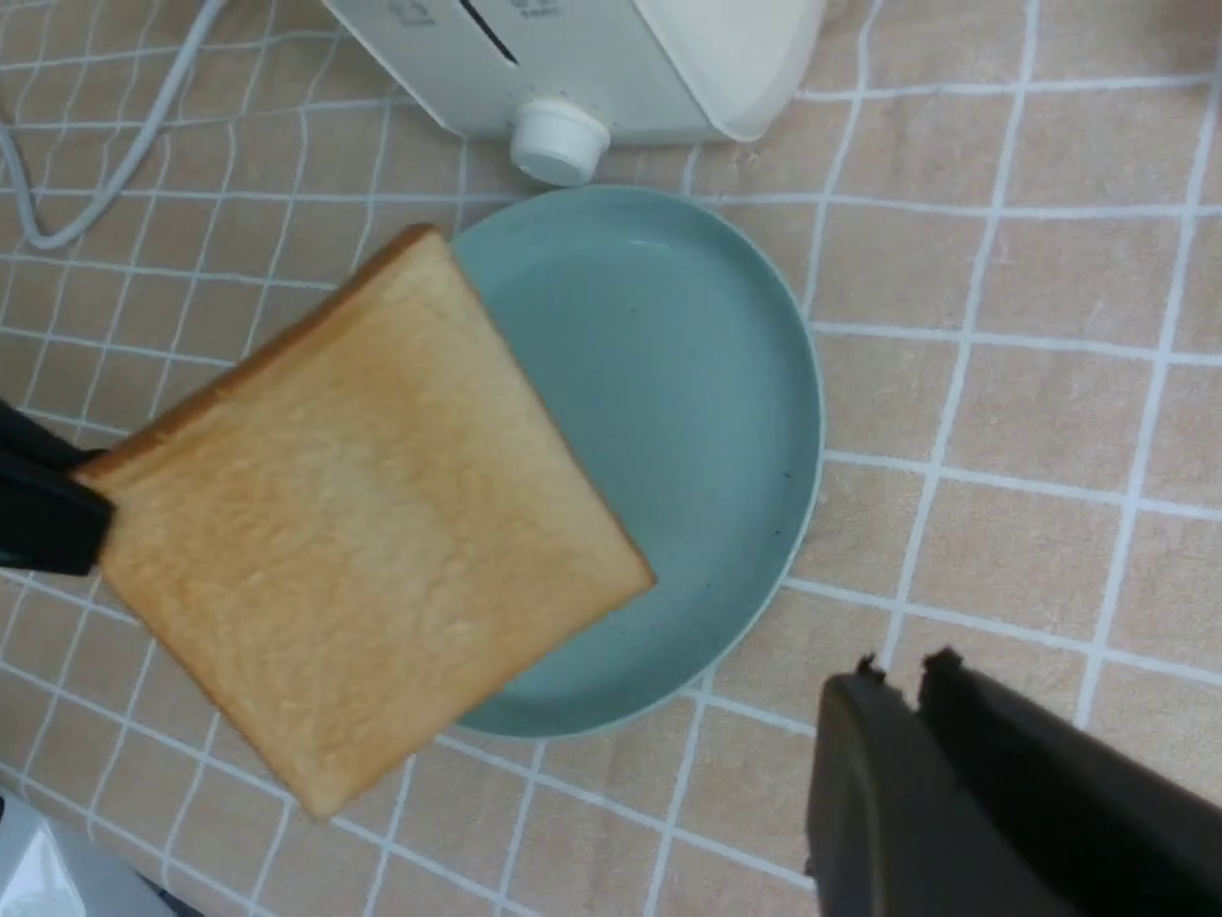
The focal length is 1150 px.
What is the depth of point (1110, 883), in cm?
7.9
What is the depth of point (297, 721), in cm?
29.0
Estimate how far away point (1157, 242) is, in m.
0.31
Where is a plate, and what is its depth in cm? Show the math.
Position in the image: (642, 303)
Endpoints: (637, 188), (643, 710)
Size in the image = √((643 - 637)² + (710 - 188)²) = 522 px
Physical size ≈ 17.0 cm
Distance = focal length × physical size / size in the image = 1150 × 17.0 / 522 = 37.5 cm
